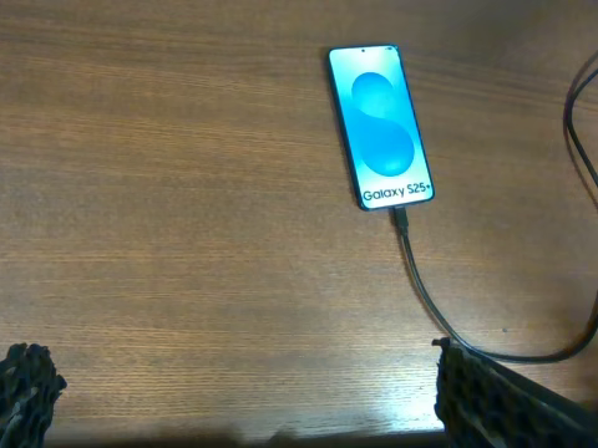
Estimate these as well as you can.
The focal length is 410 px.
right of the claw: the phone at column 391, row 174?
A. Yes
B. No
A
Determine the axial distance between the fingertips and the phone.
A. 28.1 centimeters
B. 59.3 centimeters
A
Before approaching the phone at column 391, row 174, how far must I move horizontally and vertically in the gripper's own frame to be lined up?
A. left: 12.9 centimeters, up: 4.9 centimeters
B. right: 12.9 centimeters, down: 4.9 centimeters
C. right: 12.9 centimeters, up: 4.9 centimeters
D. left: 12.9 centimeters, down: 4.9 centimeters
B
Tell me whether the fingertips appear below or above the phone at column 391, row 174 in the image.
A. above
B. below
B
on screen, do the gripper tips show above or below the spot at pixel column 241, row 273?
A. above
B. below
B
